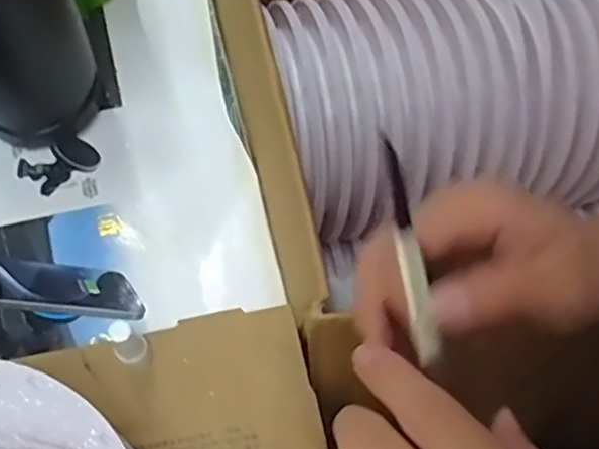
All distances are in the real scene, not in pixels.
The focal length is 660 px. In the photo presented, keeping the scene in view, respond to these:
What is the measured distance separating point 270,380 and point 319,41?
0.265 metres

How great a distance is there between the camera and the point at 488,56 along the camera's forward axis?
0.534 metres

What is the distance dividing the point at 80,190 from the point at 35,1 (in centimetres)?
12.1

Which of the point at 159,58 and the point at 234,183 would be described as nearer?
the point at 234,183

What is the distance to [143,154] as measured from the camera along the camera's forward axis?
0.470 meters

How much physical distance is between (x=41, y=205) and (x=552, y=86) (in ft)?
1.270

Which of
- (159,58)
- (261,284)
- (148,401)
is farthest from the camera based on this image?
(159,58)

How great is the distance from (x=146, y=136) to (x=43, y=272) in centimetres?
12.1

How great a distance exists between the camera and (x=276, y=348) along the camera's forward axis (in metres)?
0.410

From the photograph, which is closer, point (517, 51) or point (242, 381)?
point (242, 381)

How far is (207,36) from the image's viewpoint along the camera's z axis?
1.692 feet

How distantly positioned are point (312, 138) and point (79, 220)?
181 millimetres

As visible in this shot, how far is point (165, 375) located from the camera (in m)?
0.401

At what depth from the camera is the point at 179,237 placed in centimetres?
44.2

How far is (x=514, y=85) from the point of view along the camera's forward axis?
0.536 meters

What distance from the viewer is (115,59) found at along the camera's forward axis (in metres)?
0.507

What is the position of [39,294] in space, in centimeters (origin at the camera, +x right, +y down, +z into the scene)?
(-17.1, 4.6, 42.2)

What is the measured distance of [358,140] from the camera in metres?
0.507

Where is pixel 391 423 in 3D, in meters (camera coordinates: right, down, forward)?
(0.033, 0.072, 0.234)

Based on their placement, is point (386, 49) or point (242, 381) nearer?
point (242, 381)

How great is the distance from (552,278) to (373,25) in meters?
0.312

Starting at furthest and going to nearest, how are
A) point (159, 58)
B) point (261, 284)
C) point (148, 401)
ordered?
point (159, 58)
point (261, 284)
point (148, 401)

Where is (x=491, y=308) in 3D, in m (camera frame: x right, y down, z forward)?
(0.076, 0.035, 0.268)
